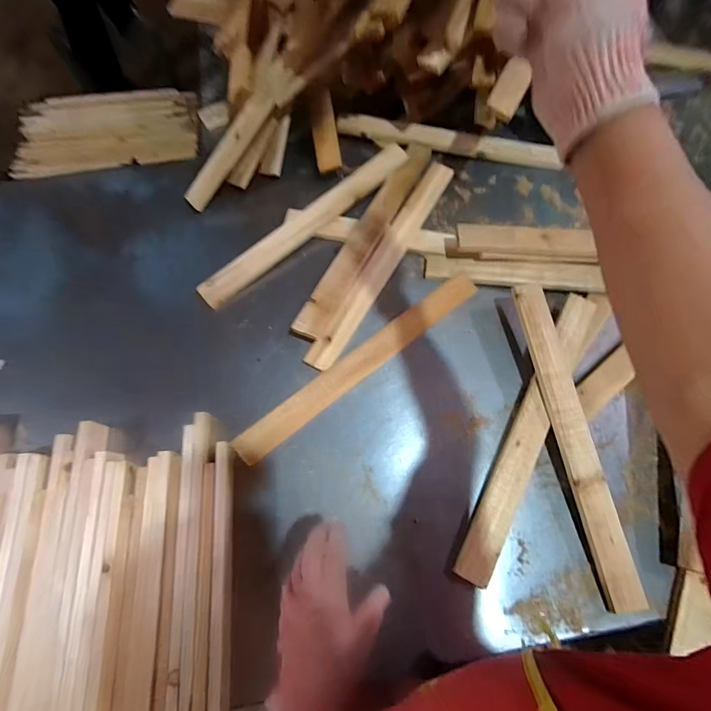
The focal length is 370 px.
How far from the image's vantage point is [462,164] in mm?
848

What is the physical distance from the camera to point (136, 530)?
52.2 centimetres

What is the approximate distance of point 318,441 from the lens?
1.962 ft

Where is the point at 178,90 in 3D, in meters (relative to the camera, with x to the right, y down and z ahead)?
(-0.579, -0.867, 1.205)

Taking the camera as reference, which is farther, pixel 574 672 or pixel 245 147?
pixel 245 147

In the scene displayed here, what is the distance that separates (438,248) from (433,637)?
0.642m

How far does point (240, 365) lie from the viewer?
0.674 meters

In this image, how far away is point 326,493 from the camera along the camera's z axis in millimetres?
577

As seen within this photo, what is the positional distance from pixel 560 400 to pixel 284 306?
500mm

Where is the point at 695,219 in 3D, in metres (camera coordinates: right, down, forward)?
(0.218, -0.087, 0.236)

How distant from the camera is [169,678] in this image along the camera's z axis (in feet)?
1.516

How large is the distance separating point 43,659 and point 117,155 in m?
1.213

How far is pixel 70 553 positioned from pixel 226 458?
0.780 feet

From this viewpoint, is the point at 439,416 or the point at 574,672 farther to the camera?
the point at 439,416

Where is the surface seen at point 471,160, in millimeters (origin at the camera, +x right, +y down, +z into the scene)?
(268, -450, 848)

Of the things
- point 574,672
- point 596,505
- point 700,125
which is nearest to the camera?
point 574,672

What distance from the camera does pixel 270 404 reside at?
2.135ft

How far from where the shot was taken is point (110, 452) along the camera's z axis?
57.5 centimetres

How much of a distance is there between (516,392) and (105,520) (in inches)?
26.69

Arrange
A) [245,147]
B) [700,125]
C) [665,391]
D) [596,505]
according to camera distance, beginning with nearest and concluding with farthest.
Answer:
[665,391]
[596,505]
[245,147]
[700,125]

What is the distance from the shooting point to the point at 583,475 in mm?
565

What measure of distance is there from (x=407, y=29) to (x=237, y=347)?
709mm

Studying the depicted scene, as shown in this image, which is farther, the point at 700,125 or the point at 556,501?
the point at 700,125
